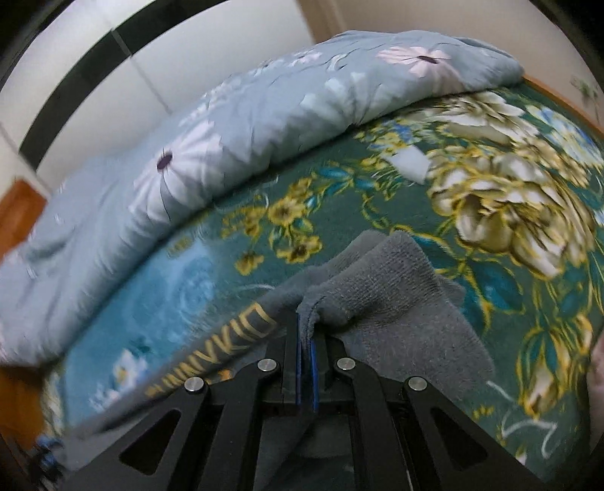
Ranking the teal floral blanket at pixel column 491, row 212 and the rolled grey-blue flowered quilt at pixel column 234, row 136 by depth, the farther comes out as the rolled grey-blue flowered quilt.
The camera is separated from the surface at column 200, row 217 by 30.1 centimeters.
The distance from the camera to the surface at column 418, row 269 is 11.2 centimeters.
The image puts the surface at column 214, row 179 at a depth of 26.8 centimeters.
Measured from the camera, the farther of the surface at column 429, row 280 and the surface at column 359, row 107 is the surface at column 359, row 107.
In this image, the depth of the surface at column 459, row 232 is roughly 16.0 centimeters.
